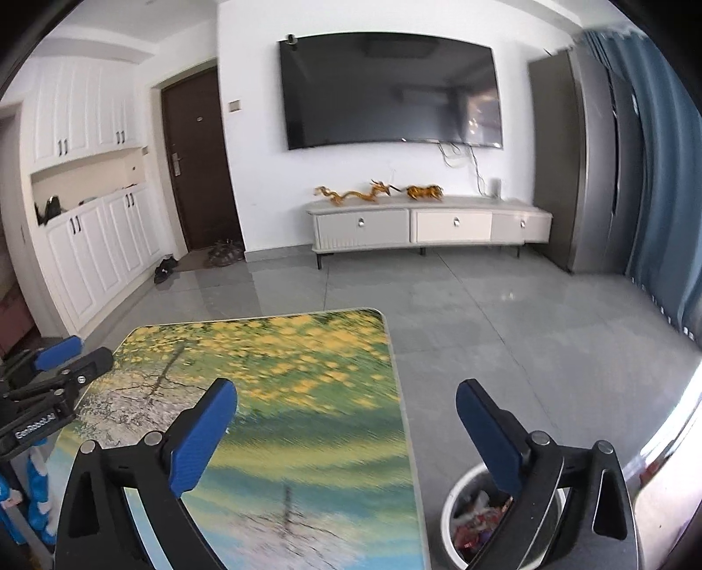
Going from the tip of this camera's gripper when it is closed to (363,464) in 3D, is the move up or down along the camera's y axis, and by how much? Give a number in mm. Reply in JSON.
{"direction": "down", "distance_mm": 128}

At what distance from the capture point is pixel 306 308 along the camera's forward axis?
139.4cm

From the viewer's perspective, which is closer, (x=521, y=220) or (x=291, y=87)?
(x=291, y=87)

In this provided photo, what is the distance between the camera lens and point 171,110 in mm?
1776

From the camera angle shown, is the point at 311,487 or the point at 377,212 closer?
the point at 311,487

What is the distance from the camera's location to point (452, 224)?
5.325 ft

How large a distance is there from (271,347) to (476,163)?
2.003 m

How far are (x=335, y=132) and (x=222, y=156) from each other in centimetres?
127.9

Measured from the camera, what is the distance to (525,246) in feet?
6.359

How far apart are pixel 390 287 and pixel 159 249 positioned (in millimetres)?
2345

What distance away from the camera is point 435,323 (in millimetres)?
1195

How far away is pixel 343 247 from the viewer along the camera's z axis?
1.712m

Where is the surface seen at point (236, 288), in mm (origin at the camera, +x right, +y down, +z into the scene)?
(-724, -113, 1678)

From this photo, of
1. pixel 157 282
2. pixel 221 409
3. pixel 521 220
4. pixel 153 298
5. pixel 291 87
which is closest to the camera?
pixel 221 409

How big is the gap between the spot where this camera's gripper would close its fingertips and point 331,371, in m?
0.250

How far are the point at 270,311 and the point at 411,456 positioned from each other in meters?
1.248

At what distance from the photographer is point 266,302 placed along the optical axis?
149.3cm

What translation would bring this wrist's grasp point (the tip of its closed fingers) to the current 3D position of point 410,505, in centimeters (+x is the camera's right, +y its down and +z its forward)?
(5.9, 15.2, 7.0)

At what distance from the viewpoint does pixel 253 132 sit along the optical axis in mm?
1544

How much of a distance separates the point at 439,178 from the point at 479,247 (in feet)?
2.085

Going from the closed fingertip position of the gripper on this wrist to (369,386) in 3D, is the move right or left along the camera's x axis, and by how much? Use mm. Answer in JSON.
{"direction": "right", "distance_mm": 28}

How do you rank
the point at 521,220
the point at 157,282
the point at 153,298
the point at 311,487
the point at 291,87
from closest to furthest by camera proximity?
1. the point at 311,487
2. the point at 291,87
3. the point at 521,220
4. the point at 153,298
5. the point at 157,282

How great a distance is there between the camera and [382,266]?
5.746 feet

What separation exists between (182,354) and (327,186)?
5.376 ft

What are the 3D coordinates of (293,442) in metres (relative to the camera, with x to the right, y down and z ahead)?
(-0.061, 0.156, 0.276)

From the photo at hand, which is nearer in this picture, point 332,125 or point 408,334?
point 408,334

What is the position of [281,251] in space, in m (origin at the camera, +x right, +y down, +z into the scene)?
(-0.505, -0.426, 2.027)
